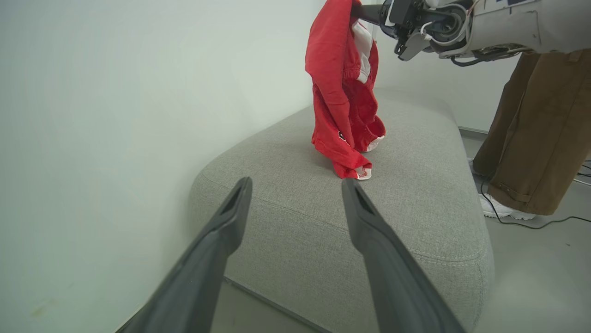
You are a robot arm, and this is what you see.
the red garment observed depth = 35.2 cm
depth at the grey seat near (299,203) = 36.7 cm
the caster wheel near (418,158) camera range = caster wheel not found
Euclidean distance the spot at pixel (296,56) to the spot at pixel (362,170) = 56.6 cm
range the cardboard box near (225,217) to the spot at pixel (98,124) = cardboard box not found
